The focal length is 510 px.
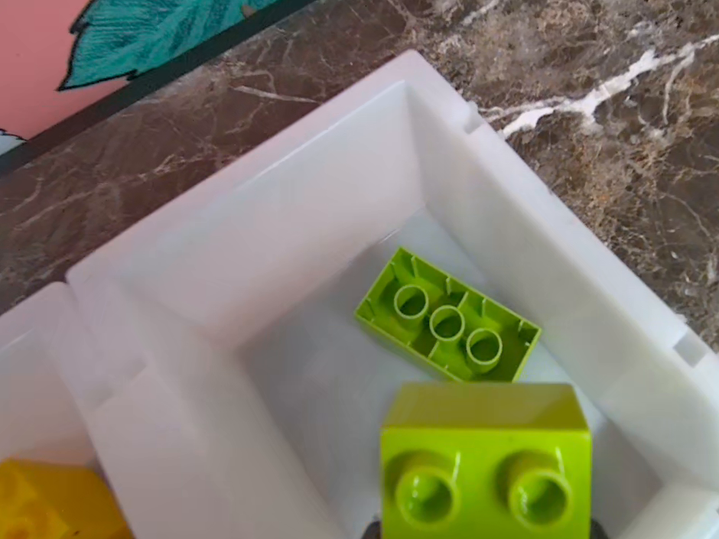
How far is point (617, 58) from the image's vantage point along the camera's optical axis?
0.24m

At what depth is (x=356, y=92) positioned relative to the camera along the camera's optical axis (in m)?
0.17

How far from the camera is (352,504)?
194 millimetres

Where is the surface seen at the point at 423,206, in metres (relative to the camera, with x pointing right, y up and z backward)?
(0.030, 0.026, -0.230)

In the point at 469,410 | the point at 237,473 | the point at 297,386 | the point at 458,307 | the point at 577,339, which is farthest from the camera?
the point at 297,386

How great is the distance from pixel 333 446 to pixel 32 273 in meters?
0.16

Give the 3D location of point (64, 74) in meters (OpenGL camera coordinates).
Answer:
(-0.149, 0.097, -0.316)

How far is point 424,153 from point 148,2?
0.20 meters

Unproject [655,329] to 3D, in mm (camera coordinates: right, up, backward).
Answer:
(77, -15, -121)

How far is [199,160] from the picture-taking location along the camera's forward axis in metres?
0.27

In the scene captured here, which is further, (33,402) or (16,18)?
(16,18)

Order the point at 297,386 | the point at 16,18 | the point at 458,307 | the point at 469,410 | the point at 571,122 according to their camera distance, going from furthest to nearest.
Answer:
the point at 16,18, the point at 571,122, the point at 297,386, the point at 458,307, the point at 469,410

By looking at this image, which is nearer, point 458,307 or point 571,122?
point 458,307

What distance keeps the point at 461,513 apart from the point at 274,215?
12.2 centimetres

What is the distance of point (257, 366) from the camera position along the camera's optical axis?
0.22 m

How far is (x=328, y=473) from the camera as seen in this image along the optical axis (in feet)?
0.66

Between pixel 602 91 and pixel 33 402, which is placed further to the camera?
pixel 602 91

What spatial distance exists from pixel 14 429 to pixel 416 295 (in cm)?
12.6

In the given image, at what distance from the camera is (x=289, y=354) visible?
0.22m

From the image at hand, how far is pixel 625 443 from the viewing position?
178mm

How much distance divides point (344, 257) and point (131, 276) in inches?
3.21

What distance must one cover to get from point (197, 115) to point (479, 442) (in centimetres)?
25.0

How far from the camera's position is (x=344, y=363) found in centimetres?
21.4
